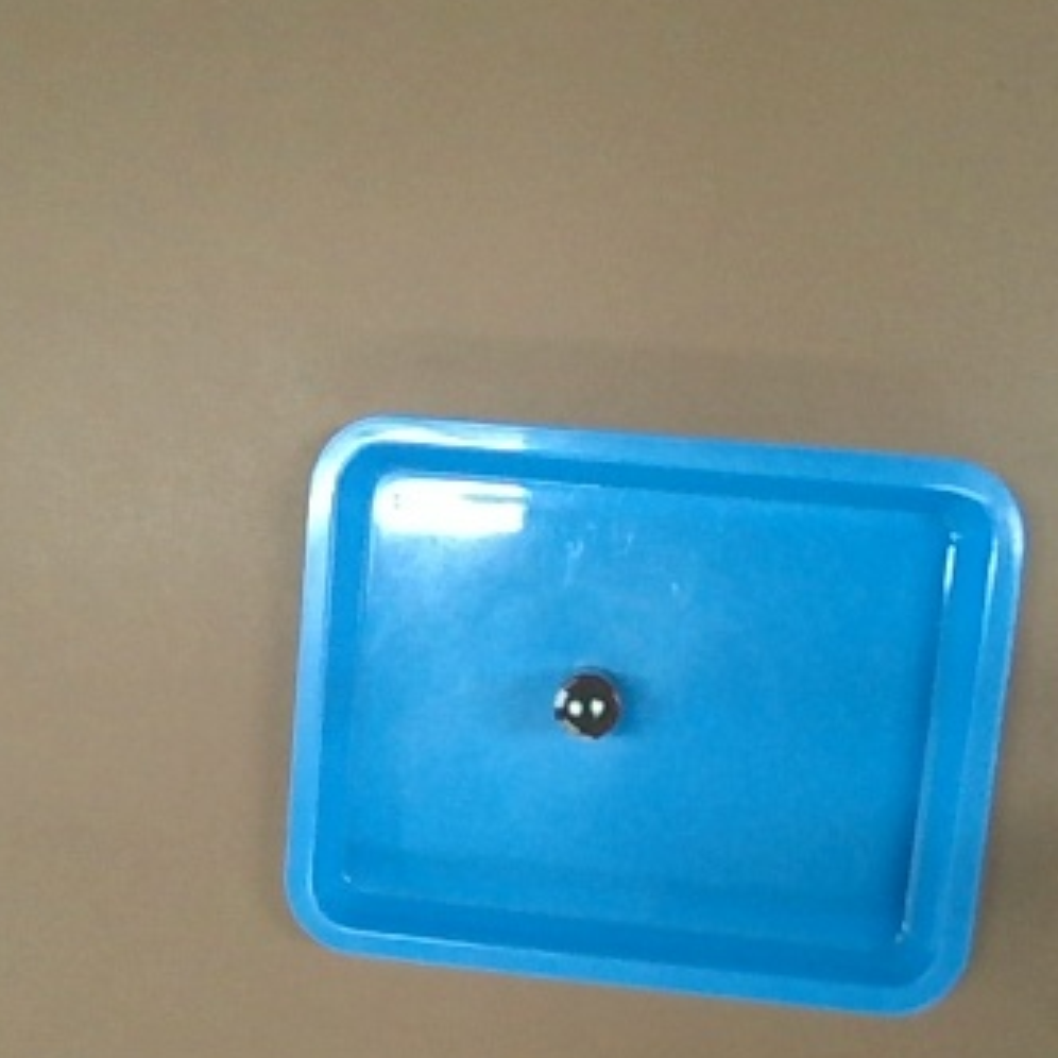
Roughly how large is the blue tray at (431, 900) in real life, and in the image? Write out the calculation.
Physical size ≈ 33.5 cm
Edge pixels: (297, 680), (999, 744)
Size in the image = √((999 − 297)² + (744 − 680)²) = 705 px
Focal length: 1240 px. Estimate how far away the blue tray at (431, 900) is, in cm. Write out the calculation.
Depth = focal length × physical size / size in the image = 1240 × 33.5 / 705 = 58.9 cm
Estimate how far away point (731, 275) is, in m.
0.59
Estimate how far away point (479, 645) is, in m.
0.62
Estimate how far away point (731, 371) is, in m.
0.60
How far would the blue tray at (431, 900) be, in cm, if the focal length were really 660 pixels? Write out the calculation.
Depth = focal length × physical size / size in the image = 660 × 33.5 / 705 = 31.4 cm
